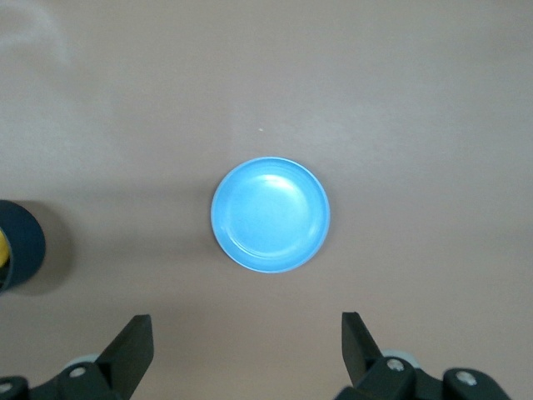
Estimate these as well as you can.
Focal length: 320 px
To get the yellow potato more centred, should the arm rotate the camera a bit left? yes
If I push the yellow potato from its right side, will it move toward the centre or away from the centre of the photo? away from the centre
